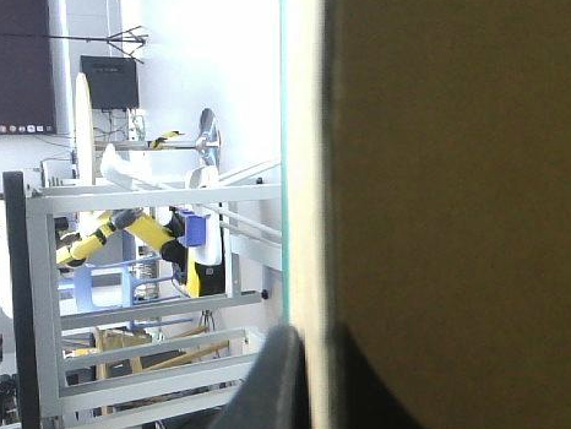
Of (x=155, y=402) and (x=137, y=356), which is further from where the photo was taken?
(x=137, y=356)

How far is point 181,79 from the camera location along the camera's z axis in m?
4.574

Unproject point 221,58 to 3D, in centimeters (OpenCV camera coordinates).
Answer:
(-39.5, -96.3, 373.8)

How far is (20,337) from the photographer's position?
5.766 ft

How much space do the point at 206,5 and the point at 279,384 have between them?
4094 millimetres

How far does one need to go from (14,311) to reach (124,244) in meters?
3.462

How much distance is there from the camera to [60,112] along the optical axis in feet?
18.583

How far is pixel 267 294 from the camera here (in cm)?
328.9

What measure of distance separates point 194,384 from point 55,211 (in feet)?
2.397

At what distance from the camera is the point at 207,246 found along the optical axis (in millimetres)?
2652

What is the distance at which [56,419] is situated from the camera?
6.274ft

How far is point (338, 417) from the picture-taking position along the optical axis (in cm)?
8.3

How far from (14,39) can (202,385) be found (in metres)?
4.478

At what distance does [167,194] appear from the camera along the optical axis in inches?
78.97

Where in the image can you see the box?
(505, 190)

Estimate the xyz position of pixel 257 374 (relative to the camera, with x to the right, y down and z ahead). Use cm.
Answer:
(-0.4, 2.5, 9.6)

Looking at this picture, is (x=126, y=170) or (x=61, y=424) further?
(x=126, y=170)

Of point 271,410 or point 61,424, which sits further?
point 61,424
